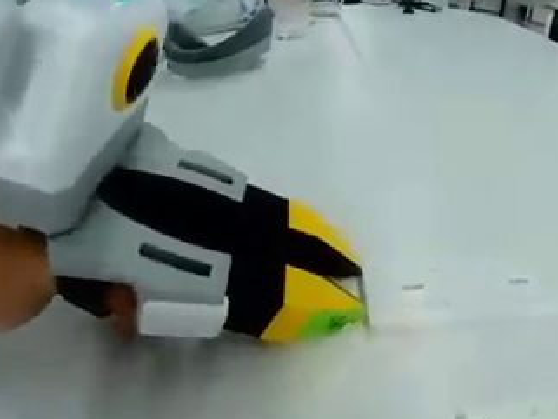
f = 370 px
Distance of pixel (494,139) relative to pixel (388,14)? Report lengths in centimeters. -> Approx. 90.3 cm.
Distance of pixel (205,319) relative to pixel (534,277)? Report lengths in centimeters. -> Approx. 17.5 cm.
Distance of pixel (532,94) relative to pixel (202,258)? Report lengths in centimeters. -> Approx. 52.0 cm.
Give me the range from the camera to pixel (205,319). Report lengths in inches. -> Approx. 4.9 in.
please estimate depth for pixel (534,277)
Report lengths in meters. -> Approx. 0.168 m.
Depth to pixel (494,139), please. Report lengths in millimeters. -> Approx. 301 mm.
